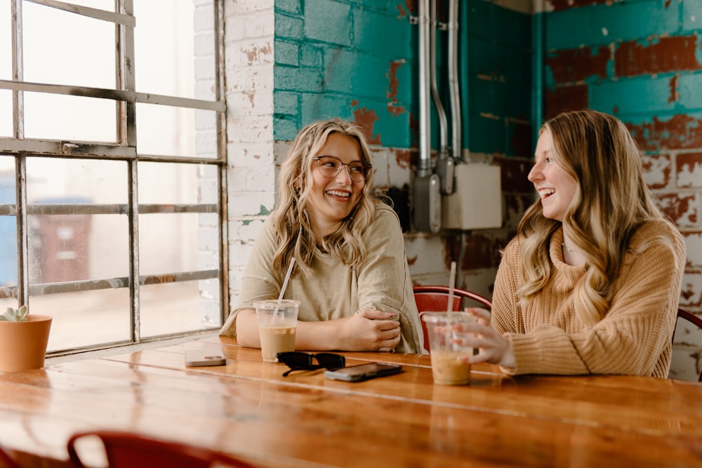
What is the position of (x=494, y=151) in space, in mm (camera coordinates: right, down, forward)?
(665, -380, 3479)

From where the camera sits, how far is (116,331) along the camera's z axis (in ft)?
7.97

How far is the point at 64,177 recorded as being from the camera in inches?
89.4

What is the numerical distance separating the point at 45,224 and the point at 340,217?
877 mm

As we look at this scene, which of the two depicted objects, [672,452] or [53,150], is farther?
[53,150]

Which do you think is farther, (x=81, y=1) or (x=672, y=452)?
(x=81, y=1)

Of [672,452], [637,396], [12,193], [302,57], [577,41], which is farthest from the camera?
[577,41]

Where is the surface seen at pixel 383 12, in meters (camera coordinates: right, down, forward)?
(0.13, -0.87, 2.94)

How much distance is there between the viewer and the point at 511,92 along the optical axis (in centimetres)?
357

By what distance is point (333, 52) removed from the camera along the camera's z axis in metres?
2.74

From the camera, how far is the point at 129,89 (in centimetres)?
240

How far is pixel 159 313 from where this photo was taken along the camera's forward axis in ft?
8.39

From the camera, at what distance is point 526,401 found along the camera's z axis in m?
1.39

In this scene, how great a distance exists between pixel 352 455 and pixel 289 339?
0.72 metres

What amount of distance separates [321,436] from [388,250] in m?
1.05

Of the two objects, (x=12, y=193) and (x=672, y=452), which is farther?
(x=12, y=193)

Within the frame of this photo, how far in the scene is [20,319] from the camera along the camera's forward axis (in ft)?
5.86

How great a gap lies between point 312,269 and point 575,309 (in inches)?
31.0

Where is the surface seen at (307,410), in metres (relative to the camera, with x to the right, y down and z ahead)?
(-0.08, 0.32, 1.36)

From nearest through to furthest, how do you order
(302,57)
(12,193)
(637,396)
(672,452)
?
(672,452) → (637,396) → (12,193) → (302,57)

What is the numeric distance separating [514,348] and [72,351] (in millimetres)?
1390

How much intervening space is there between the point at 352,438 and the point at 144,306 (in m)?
1.50

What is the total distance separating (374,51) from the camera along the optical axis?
2.90 m
